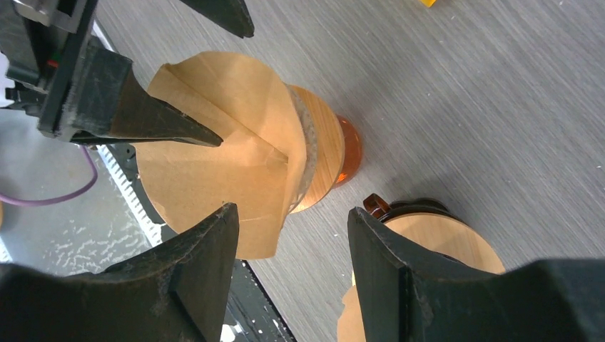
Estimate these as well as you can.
<question>In which direction and by how much should the end effector translate sideways to align with the brown paper filter @ (219, 85)? Report lengths in cm. Count right as positive.</question>
<answer>-4.1</answer>
<question>The brown paper filter @ (219, 85) — how far ahead of the fingertips along the approach axis? Report lengths in cm.</question>
<answer>6.6</answer>
